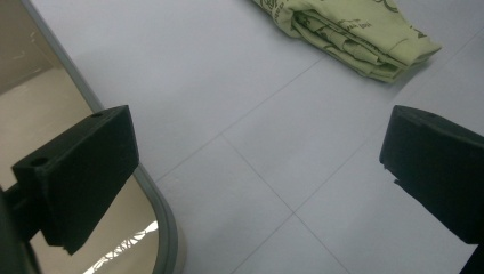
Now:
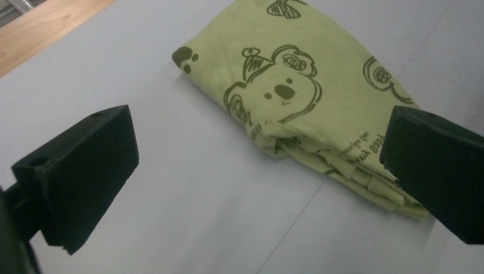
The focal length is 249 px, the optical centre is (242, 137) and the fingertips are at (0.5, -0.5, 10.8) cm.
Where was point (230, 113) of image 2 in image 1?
[261, 4]
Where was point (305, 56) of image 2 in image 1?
out of view
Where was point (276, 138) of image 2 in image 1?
[293, 11]
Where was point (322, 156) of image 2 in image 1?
[324, 33]
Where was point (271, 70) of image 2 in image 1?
out of view
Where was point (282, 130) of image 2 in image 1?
[298, 4]
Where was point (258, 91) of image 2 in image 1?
out of view
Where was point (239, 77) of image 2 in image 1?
out of view
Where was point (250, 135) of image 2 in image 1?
[274, 14]
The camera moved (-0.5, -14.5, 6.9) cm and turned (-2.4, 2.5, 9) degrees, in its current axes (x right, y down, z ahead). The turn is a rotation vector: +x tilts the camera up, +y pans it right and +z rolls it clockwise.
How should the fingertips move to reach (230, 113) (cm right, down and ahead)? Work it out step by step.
In image 1: (261, 4)
Lens distortion: small
Without the rotation = (261, 4) rotated by (2.4, -2.5, -9) degrees = (228, -10)
Disparity in y = -10 - 113 = -123 px
Pixels from centre = -10 - 137 = -147 px
Depth = (focal length · move down - pixels from centre · move ahead) / disparity = (249 · (-14.5) - (-147) · 6.9) / (-123) = (-3610.5 - (-1014.3)) / (-123) = -2596.2 / (-123) = 21.1 cm
Right of the camera = (x - centre x) · depth / focal length = (230 - 242) · 21.1 / 249 = -1.0 cm
Down from the camera = (y - centre y) · depth / focal length = (113 - 137) · 21.1 / 249 = -2.0 cm
Offset = (right, down, depth) - fingertips = (-1.0, -2.0, 21.1) - (0.5, -0.5, 10.8) = (-1.5, -1.5, 10.3) cm
Between the fingers? no
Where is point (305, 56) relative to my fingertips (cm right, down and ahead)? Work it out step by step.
In image 1: out of view, so can't triangulate
Depth ≈ 21.1 cm
Right of the camera = (x - centre x) · depth / focal length = (305 - 242) · 21.1 / 249 = 5.3 cm
Down from the camera = (y - centre y) · depth / focal length = (56 - 137) · 21.1 / 249 = -6.9 cm
Offset = (right, down, depth) - fingertips = (5.3, -6.9, 21.1) - (0.5, -0.5, 10.8) = (4.8, -6.4, 10.3) cm
Between the fingers? no
